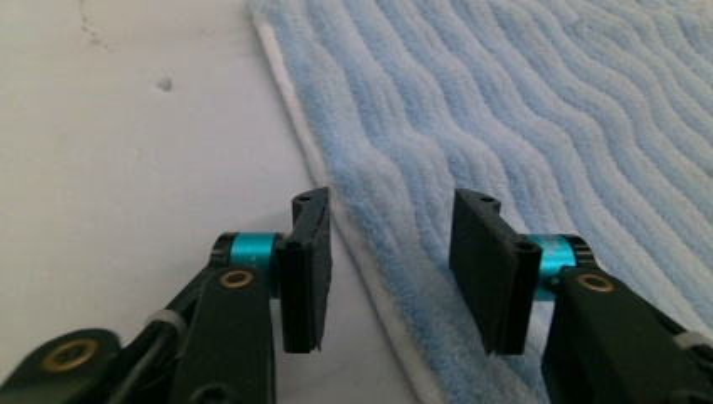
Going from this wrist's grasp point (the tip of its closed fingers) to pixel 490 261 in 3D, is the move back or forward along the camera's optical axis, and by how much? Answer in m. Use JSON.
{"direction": "back", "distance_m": 0.036}

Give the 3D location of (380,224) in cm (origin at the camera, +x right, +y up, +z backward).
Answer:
(0.8, -0.8, -12.2)

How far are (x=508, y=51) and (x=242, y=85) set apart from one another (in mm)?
132

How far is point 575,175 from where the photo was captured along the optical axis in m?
0.148

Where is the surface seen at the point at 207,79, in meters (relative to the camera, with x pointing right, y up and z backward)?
(-0.058, 0.048, -0.142)

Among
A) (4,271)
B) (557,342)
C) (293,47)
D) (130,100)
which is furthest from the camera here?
(293,47)

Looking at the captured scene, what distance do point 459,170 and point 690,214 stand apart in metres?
0.098

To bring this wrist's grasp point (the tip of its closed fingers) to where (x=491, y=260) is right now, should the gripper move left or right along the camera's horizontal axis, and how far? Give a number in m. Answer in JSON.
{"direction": "right", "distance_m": 0.019}

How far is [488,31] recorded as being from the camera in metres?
0.190

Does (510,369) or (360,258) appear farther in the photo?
(360,258)

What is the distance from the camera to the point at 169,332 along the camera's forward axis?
62 millimetres

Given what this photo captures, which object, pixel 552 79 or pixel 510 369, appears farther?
pixel 552 79

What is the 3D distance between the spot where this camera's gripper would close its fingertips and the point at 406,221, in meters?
0.013

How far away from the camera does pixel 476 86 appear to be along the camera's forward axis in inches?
6.53

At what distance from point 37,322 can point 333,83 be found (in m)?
0.123

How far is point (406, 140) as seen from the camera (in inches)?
5.61

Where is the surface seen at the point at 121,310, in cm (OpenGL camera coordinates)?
(-6.3, -2.9, -9.6)

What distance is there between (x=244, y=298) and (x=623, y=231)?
14.1cm

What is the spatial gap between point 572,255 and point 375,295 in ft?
0.178

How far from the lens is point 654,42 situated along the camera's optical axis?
21.1 cm

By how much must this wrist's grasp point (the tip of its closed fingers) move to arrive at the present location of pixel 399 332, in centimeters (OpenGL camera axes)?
(0.3, -3.0, 0.8)

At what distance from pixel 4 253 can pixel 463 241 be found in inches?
4.85

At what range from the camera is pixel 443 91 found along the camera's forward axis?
16.0cm

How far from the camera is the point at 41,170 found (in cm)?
11.3

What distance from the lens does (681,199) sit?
151mm

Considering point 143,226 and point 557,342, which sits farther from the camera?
point 143,226

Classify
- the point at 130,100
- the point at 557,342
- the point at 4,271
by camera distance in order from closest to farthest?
the point at 557,342 < the point at 4,271 < the point at 130,100
